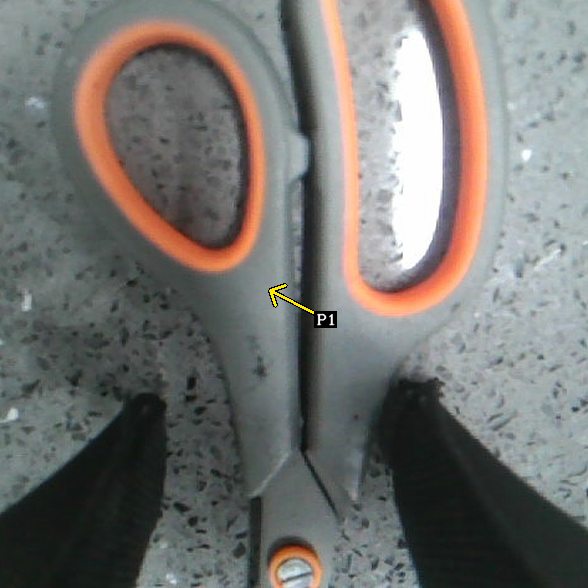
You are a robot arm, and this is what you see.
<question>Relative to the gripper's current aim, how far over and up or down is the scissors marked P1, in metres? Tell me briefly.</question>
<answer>You'd go 0.00 metres to the left and 0.03 metres up.</answer>
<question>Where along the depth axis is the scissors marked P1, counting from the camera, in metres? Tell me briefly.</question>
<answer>About 0.11 metres.</answer>
